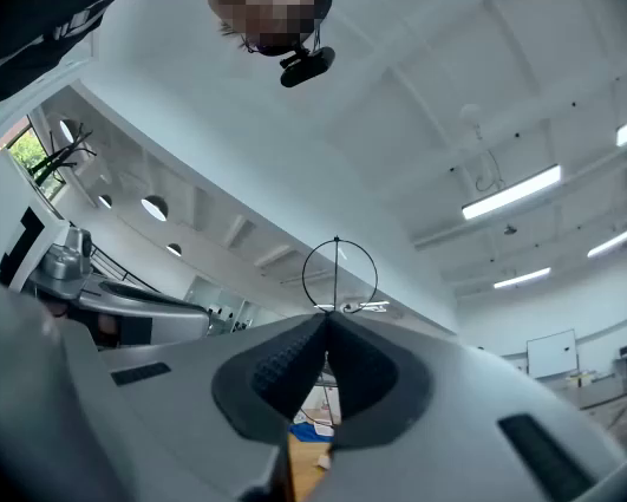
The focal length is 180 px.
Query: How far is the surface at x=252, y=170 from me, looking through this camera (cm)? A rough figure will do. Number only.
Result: 150
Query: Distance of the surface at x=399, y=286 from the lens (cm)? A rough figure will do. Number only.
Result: 237
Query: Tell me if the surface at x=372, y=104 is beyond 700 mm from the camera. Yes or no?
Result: Yes
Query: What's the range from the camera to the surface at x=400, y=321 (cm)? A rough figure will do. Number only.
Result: 457
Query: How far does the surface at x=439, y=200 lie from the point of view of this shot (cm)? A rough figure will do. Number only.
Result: 218
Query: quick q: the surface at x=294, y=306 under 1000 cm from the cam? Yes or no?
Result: Yes
